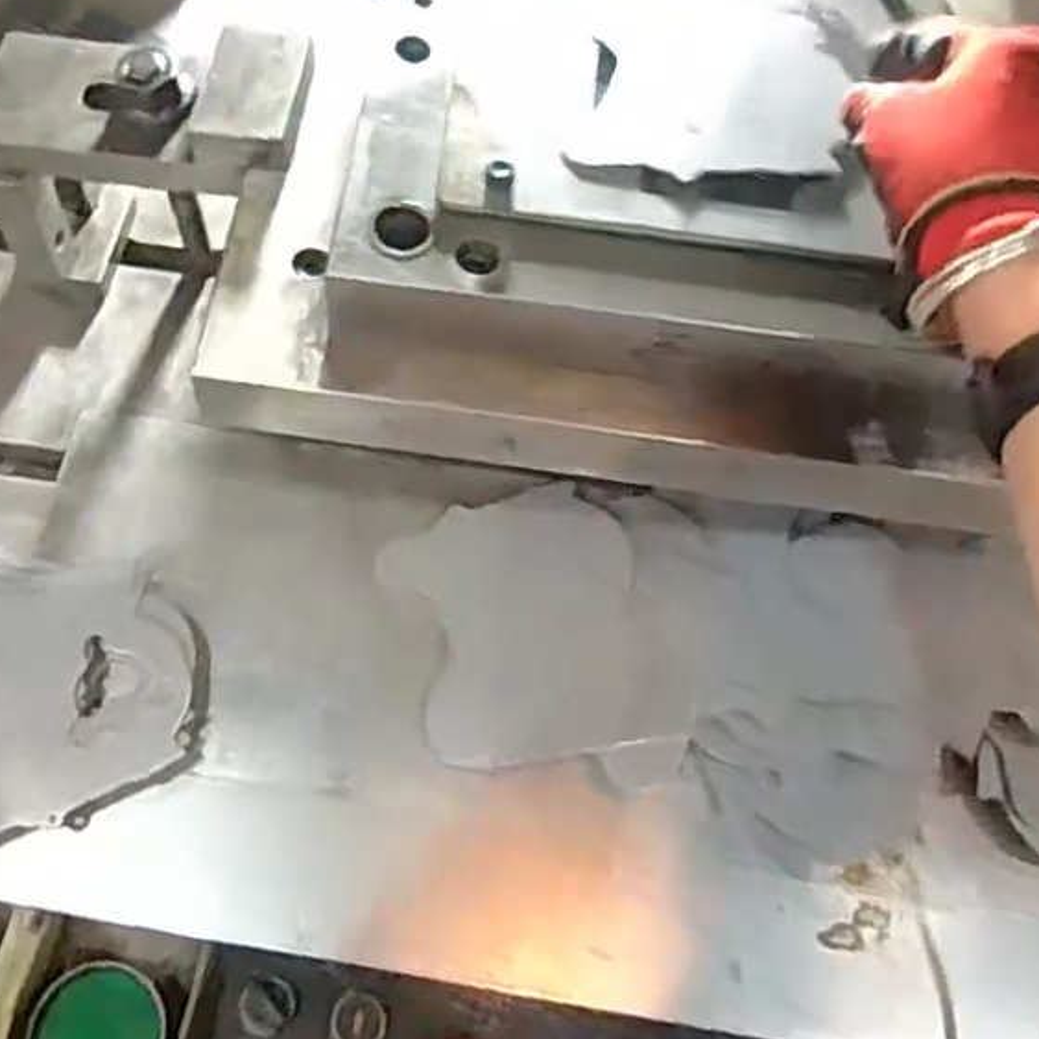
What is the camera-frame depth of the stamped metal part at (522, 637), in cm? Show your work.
Edges: (380, 579), (706, 581)
Real span across the line of sight ≈ 18.1 cm
Apparent span = √((706 - 380)² + (581 - 579)²) = 326 px
Focal length ≈ 1070 px
Distance from the camera = focal length · real span / apparent span = 1070 · 18.1 / 326 = 59.4 cm
